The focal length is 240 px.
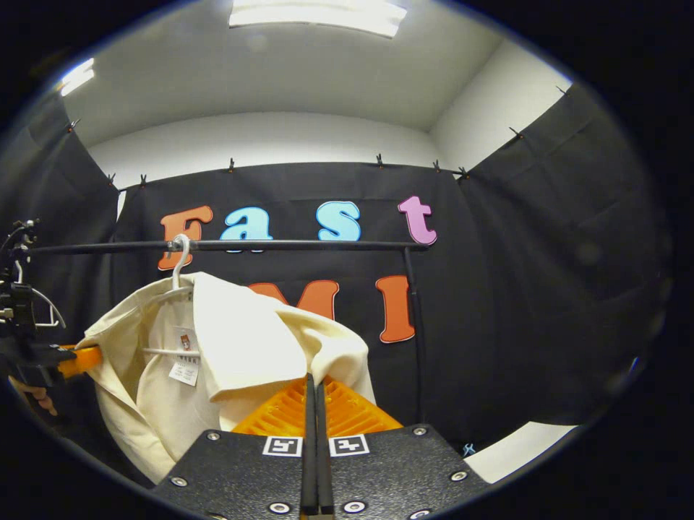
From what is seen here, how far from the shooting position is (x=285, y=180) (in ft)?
4.058

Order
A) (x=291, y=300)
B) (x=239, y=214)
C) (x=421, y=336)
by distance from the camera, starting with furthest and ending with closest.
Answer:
(x=239, y=214) > (x=291, y=300) > (x=421, y=336)

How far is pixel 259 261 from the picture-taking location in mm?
960

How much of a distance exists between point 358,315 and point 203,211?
979mm

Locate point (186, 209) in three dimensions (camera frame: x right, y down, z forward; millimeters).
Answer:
(-861, -329, 1004)

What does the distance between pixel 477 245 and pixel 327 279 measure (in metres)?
0.976

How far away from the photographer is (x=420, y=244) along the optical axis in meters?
0.512

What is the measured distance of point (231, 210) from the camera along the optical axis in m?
1.068

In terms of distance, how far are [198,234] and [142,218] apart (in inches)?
17.96

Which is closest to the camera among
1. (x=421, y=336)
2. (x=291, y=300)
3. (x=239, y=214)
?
(x=421, y=336)

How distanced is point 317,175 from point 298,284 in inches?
30.73

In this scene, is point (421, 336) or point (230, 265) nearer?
point (421, 336)

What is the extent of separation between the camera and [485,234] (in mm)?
1297

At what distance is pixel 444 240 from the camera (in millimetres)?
1253

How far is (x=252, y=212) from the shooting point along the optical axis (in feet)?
3.582

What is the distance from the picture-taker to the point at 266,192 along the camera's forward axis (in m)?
1.168

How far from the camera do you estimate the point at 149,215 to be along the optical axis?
3.051ft

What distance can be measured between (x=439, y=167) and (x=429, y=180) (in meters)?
0.260

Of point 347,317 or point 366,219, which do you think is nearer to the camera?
point 347,317

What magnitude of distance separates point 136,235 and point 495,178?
2.386 m

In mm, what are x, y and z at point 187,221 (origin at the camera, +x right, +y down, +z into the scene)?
(-819, -240, 976)

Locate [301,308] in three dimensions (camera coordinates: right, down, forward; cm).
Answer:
(-18.2, 22.1, 90.0)

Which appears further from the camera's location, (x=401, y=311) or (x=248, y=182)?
(x=248, y=182)
